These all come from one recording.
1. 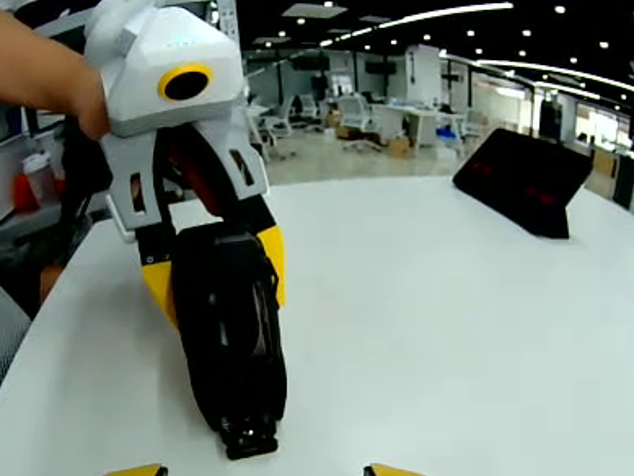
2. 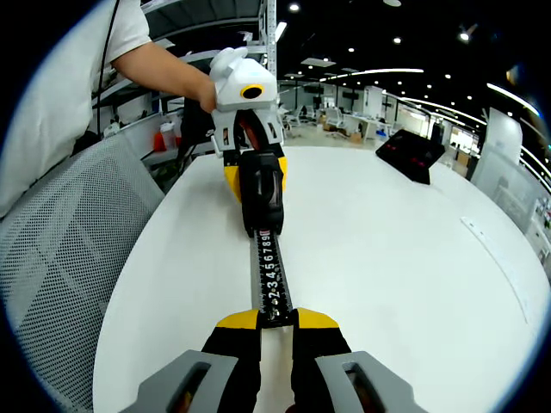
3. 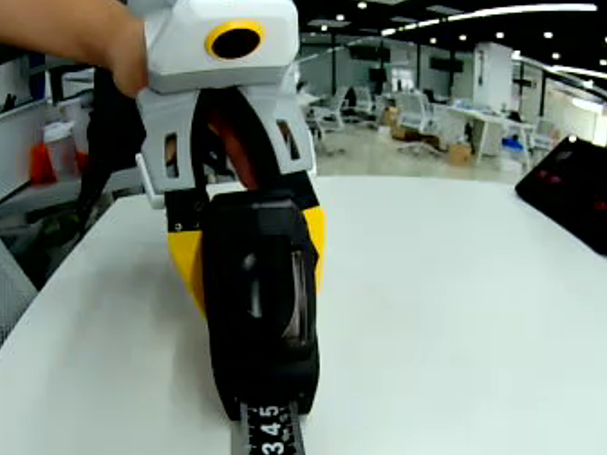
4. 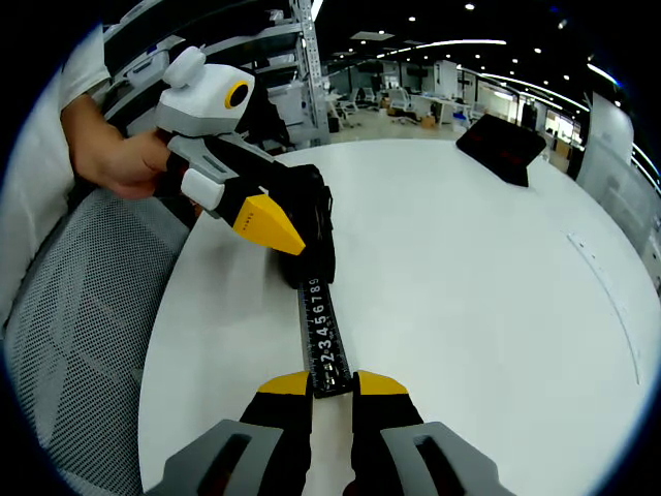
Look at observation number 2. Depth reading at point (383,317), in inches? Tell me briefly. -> It's roughly 4.7 in from the lens.
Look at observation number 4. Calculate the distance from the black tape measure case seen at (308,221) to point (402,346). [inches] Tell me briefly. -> 4.4 in
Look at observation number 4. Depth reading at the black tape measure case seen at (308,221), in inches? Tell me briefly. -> About 6.2 in.
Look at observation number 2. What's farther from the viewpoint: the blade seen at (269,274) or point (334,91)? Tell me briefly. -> That would be point (334,91).
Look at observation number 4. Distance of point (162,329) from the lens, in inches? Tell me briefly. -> About 6.4 in.
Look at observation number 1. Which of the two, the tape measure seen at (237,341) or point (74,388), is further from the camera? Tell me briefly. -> Point (74,388) is the farther one.
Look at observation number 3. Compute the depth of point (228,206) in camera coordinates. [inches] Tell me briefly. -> Maybe 6.2 in.
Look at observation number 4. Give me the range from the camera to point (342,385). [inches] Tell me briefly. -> Somewhere near 4.2 in.
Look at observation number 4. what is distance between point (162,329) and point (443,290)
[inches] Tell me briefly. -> roughly 10.6 in
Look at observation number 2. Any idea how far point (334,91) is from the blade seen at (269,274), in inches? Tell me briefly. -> 238.9 in
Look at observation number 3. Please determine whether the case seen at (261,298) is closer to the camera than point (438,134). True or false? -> true
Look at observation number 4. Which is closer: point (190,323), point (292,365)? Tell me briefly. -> Going with point (292,365).
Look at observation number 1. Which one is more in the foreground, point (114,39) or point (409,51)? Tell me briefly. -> It looks like point (114,39) is nearer.
